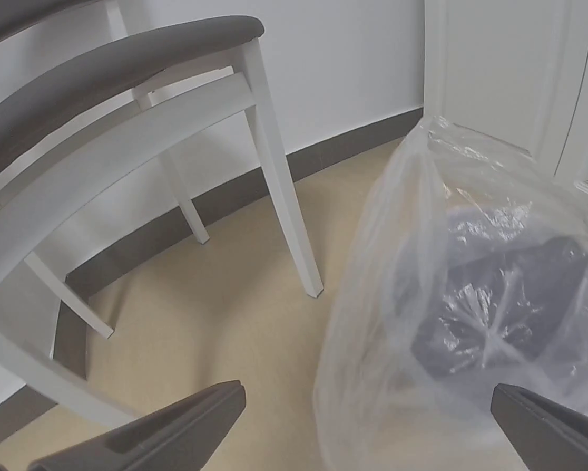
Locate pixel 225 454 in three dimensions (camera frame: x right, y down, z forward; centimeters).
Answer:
(-11.9, 31.5, 33.5)

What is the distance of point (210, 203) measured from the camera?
0.765 m

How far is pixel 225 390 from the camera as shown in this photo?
0.090 meters

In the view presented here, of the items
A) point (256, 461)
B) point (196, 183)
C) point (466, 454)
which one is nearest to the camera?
point (466, 454)

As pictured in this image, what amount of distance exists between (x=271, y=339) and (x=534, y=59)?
73.6cm

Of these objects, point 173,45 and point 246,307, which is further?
point 246,307

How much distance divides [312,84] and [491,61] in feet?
1.540

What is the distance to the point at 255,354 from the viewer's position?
0.453 metres

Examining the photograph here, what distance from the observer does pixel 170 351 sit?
50.3 centimetres

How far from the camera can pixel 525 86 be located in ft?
1.272

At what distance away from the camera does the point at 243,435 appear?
0.353 meters

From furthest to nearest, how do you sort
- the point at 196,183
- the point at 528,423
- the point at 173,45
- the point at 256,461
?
the point at 196,183 → the point at 256,461 → the point at 173,45 → the point at 528,423

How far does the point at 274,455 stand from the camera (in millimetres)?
319

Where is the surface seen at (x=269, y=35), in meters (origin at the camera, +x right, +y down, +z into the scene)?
(-0.085, -0.497, 0.611)

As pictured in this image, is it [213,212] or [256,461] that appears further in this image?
[213,212]

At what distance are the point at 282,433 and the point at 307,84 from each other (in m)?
0.804

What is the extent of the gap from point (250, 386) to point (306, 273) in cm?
20.8

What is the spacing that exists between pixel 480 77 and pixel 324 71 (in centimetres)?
42.5

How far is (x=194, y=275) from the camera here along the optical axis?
2.132ft

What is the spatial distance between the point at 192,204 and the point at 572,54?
865 mm

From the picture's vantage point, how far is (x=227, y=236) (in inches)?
28.68

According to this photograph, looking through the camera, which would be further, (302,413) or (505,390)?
(302,413)

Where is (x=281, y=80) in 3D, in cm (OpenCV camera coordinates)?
(-4.8, -41.0, 68.8)
